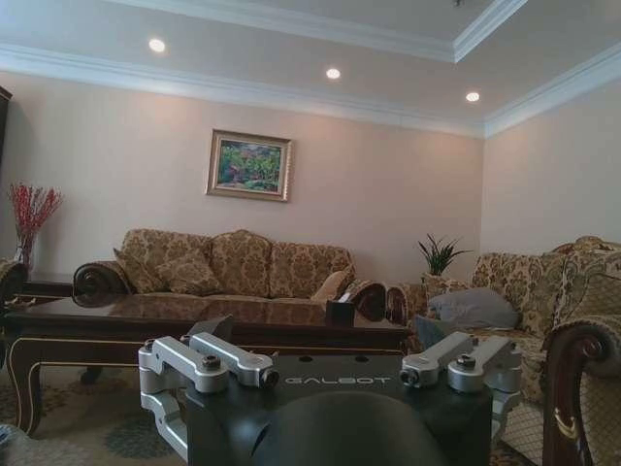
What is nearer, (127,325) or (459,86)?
(127,325)

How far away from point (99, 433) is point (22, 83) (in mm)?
3345

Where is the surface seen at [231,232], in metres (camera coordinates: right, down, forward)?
(-0.696, -0.031, 3.556)

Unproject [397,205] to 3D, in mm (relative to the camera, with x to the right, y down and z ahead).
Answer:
(973, -325, 4046)

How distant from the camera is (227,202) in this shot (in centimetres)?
372.6

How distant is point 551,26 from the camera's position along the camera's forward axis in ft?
8.584

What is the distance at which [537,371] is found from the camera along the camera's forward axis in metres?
1.513

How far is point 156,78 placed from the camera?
3650 mm

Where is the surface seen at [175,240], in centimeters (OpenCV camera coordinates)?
(-115.0, 3.9, 333.6)

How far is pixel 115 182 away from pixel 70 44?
1244 mm

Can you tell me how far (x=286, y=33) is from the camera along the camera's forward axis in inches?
114.96

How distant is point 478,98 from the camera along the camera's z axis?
149.47 inches

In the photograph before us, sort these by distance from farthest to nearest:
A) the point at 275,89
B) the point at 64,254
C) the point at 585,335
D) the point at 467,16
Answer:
1. the point at 275,89
2. the point at 64,254
3. the point at 467,16
4. the point at 585,335

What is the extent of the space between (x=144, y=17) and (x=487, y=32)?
8.422 ft

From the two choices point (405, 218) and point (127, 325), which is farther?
point (405, 218)

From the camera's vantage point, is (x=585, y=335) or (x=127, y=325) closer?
(x=585, y=335)

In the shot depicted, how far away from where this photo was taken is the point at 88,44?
10.807 ft

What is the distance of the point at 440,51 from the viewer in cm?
309.9

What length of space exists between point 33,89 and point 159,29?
143.0cm

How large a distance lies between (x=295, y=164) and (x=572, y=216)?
2482mm

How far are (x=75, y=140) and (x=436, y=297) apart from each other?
3410 millimetres

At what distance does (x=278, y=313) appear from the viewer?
202.8 cm

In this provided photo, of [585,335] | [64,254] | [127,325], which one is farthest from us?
[64,254]
